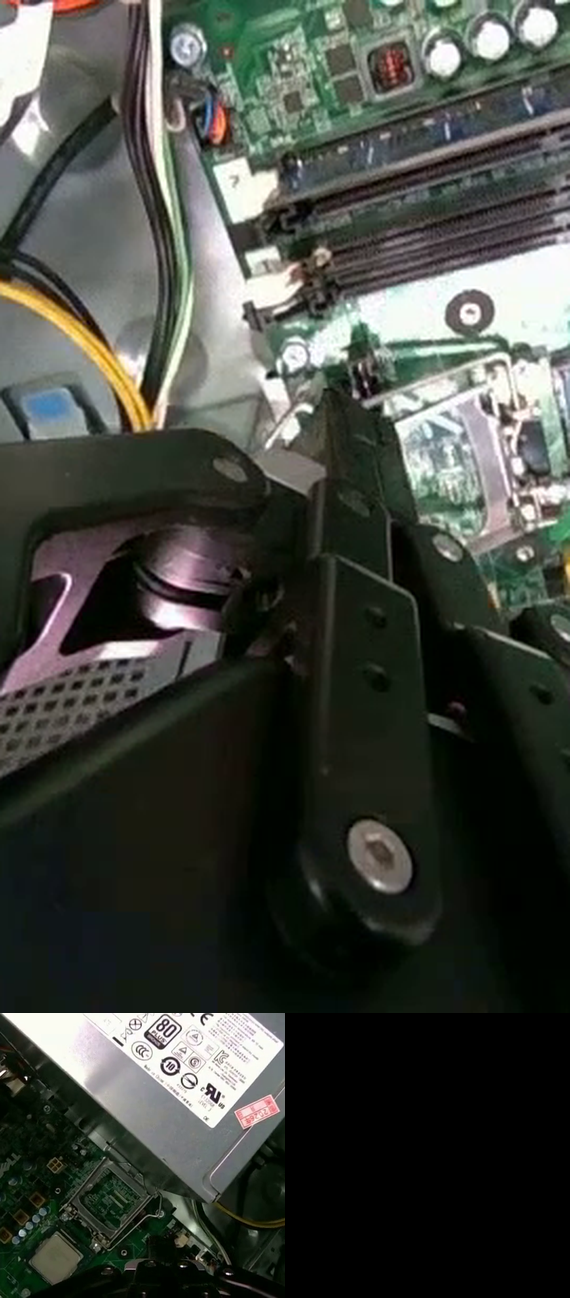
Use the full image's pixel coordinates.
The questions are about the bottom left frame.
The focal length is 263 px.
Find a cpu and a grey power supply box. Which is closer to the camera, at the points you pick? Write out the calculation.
Cpu: pixel (55, 1256), depth ~ 20.7 cm
Grey power supply box: pixel (153, 1067), depth ~ 8.9 cm
Comparison: 8.9 < 20.7
Closer to the camera: grey power supply box
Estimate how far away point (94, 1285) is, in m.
0.099
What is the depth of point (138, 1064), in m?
0.089
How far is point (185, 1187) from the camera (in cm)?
9.1
